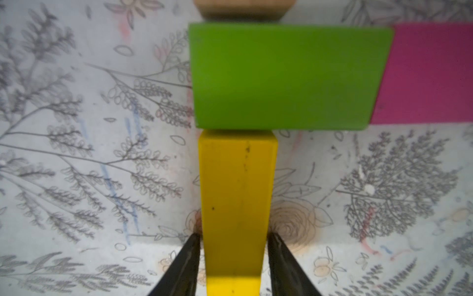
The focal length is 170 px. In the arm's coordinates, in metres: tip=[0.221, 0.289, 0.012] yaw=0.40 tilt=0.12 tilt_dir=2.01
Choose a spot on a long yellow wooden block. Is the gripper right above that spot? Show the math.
Long yellow wooden block: at (237, 155)
Going straight down, the gripper lands at: (235, 242)
Offset right in the image ≈ 0.000 m
Offset up in the image ≈ 0.056 m
Image right, in the arm's axes = (cos(yaw), sin(yaw)) = (cos(0.40), sin(0.40)) = (0.921, 0.389)
Image up, in the arm's axes = (-sin(yaw), cos(yaw)) = (-0.389, 0.921)
Move = offset right · image right + offset up · image up = 0.000 · (0.921, 0.389) + 0.056 · (-0.389, 0.921) = (-0.022, 0.052) m
New position = tip + move = (0.221, 0.289) + (-0.022, 0.052) = (0.199, 0.341) m
Length of the move = √((-0.022)² + 0.052²) = 0.056 m
Lined up (within 0.02 m)? 0.056 ≥ 0.02, so no
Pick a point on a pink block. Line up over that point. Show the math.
Pink block: at (426, 89)
Going straight down, the gripper lands at: (235, 242)
Offset right in the image ≈ 0.063 m
Offset up in the image ≈ 0.079 m
Image right, in the arm's axes = (cos(yaw), sin(yaw)) = (cos(0.40), sin(0.40)) = (0.921, 0.389)
Image up, in the arm's axes = (-sin(yaw), cos(yaw)) = (-0.389, 0.921)
Move = offset right · image right + offset up · image up = 0.063 · (0.921, 0.389) + 0.079 · (-0.389, 0.921) = (0.027, 0.097) m
New position = tip + move = (0.221, 0.289) + (0.027, 0.097) = (0.248, 0.386) m
Length of the move = √(0.027² + 0.097²) = 0.101 m
Lined up already (within 0.02 m)? 0.101 ≥ 0.02, so no
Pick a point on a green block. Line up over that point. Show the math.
Green block: at (276, 76)
Going straight down, the gripper lands at: (235, 242)
Offset right in the image ≈ 0.012 m
Offset up in the image ≈ 0.083 m
Image right, in the arm's axes = (cos(yaw), sin(yaw)) = (cos(0.40), sin(0.40)) = (0.921, 0.389)
Image up, in the arm's axes = (-sin(yaw), cos(yaw)) = (-0.389, 0.921)
Move = offset right · image right + offset up · image up = 0.012 · (0.921, 0.389) + 0.083 · (-0.389, 0.921) = (-0.021, 0.081) m
New position = tip + move = (0.221, 0.289) + (-0.021, 0.081) = (0.200, 0.370) m
Length of the move = √((-0.021)² + 0.081²) = 0.084 m
Lined up already (within 0.02 m)? 0.084 ≥ 0.02, so no
